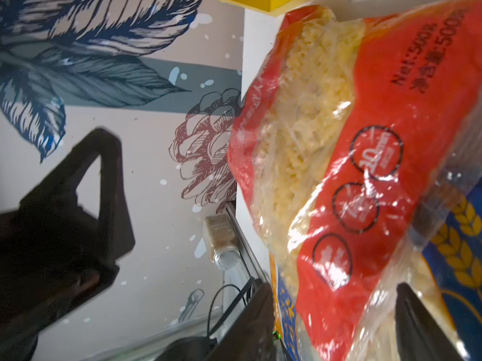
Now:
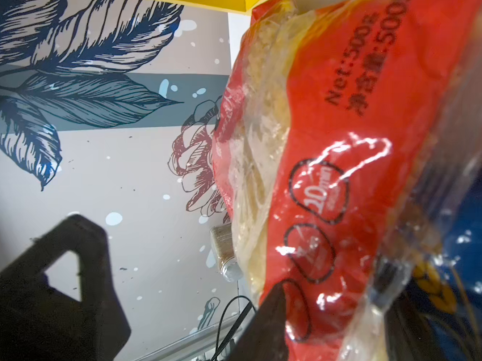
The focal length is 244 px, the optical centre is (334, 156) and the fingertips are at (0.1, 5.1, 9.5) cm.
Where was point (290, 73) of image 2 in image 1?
[356, 62]
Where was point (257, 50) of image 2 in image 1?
[299, 46]
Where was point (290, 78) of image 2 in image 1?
[357, 65]
